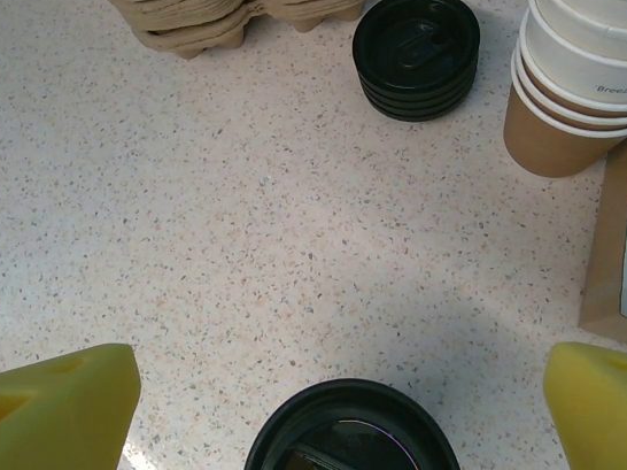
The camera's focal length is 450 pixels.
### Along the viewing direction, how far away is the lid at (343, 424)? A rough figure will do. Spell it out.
seventeen centimetres

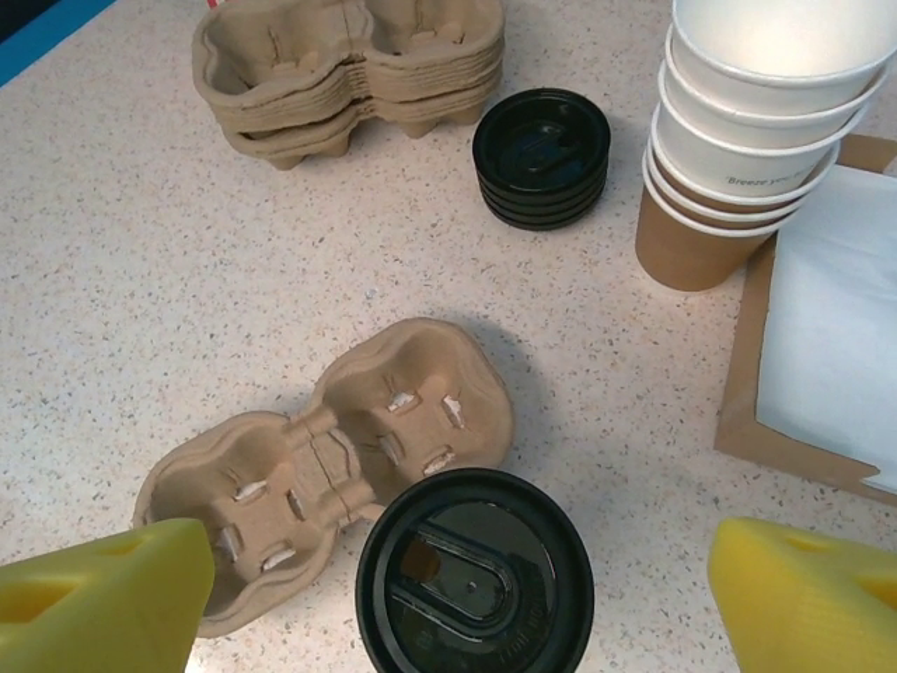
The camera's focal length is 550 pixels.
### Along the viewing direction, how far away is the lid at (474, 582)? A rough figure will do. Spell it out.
twenty centimetres

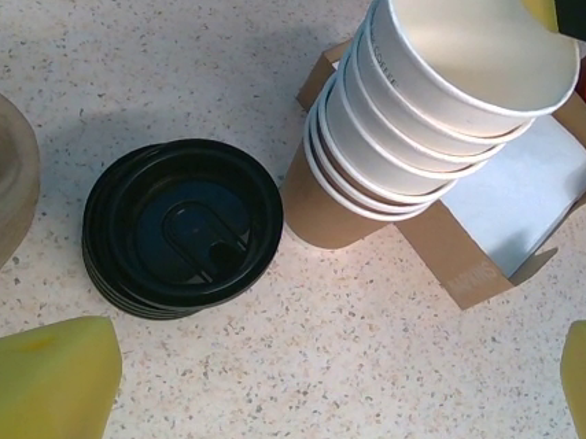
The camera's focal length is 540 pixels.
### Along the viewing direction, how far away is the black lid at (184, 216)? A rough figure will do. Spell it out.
twenty-eight centimetres

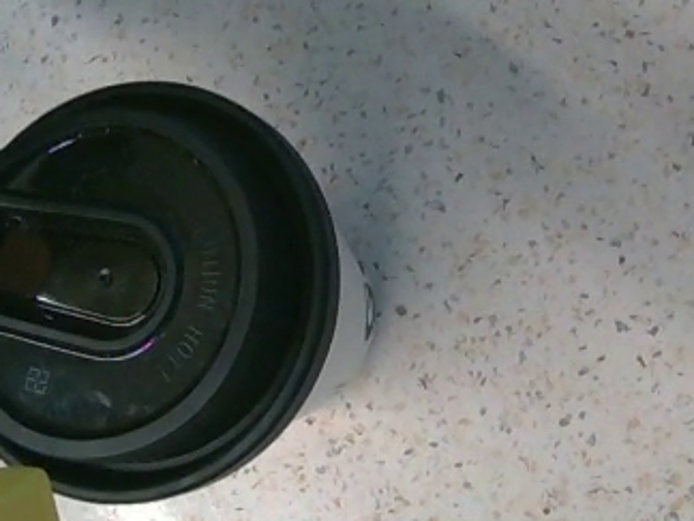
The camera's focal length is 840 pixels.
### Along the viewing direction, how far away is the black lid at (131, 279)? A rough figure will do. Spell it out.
seventeen centimetres

